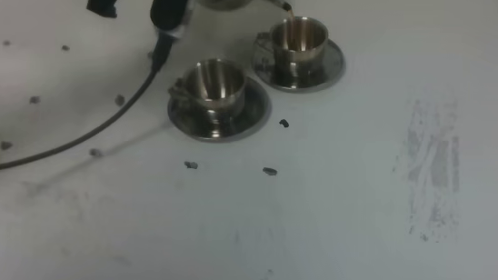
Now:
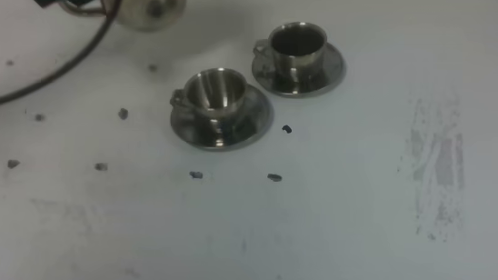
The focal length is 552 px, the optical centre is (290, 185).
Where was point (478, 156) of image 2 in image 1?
[473, 160]
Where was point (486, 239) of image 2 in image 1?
[478, 242]
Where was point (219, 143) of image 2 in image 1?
[215, 134]
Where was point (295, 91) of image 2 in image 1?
[294, 86]
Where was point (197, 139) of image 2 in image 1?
[194, 129]
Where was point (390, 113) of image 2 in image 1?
[388, 112]
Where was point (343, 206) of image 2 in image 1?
[338, 203]
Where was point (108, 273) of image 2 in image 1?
[99, 259]
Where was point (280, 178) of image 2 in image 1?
[275, 172]
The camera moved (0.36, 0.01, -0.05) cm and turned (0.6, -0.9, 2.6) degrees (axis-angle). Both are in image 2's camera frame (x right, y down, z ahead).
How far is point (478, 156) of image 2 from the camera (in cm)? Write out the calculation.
Match in image 1: (473, 160)
Lens distortion: small
Corrected for the turn = (473, 160) rotated by (-0.6, 0.9, -2.6) degrees = (481, 157)
Shift in x = 481 - 478 = 3 px, too small to triangulate
Depth ~ 48.7 cm
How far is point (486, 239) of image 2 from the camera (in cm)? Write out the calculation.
Match in image 1: (478, 242)
Lens distortion: small
Corrected for the turn = (478, 242) rotated by (-0.6, 0.9, -2.6) degrees = (490, 239)
Shift in x = 490 - 486 = 4 px, too small to triangulate
Depth ~ 43.0 cm
